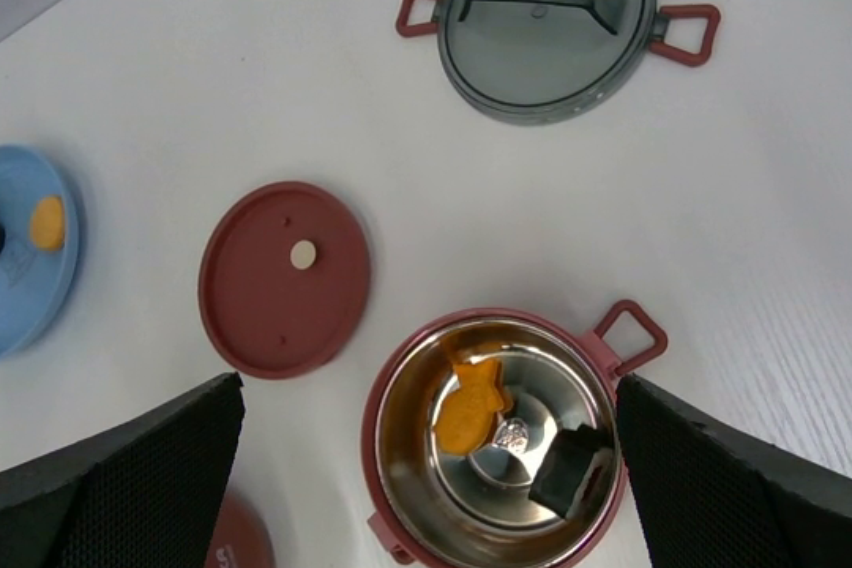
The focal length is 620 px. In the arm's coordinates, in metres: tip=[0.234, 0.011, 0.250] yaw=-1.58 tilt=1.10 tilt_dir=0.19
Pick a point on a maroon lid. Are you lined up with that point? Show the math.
Maroon lid: at (284, 280)
Where the gripper would land if it went straight down: (572, 403)
Error right in the image: about -0.207 m
Error up in the image: about 0.090 m
Image right, in the arm's axes = (cos(yaw), sin(yaw)) = (cos(-1.58), sin(-1.58)) = (-0.009, -1.000)
Image up, in the arm's axes = (-sin(yaw), cos(yaw)) = (1.000, -0.009)
Move = error right * image right + error up * image up = -0.207 * (-0.009, -1.000) + 0.090 * (1.000, -0.009) = (0.092, 0.206) m
Target = tip + move = (0.234, 0.011) + (0.092, 0.206) = (0.326, 0.217) m
Distance to move = sqrt(0.092^2 + 0.206^2) = 0.226 m
Lined up (within 0.02 m)? 0.226 >= 0.02, so no
